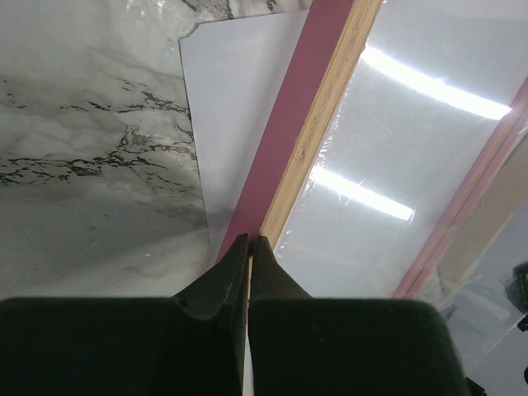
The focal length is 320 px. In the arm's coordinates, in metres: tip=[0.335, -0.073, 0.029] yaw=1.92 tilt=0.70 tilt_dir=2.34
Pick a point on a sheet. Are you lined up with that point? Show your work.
Sheet: at (235, 107)
Going straight down, the gripper lands at: (235, 227)
Error right in the picture ≈ 0.006 m
Error up in the picture ≈ 0.057 m
Picture right, in the arm's axes = (cos(yaw), sin(yaw)) = (cos(1.92), sin(1.92)) = (-0.342, 0.940)
Picture up, in the arm's axes = (-sin(yaw), cos(yaw)) = (-0.940, -0.342)
Move = error right · picture right + error up · picture up = 0.006 · (-0.342, 0.940) + 0.057 · (-0.940, -0.342) = (-0.056, -0.014) m
Goal = tip + move = (0.335, -0.073) + (-0.056, -0.014) = (0.279, -0.087) m
Length of the move = √((-0.056)² + (-0.014)²) = 0.058 m
Lined up (within 0.02 m)? 0.058 ≥ 0.02, so no
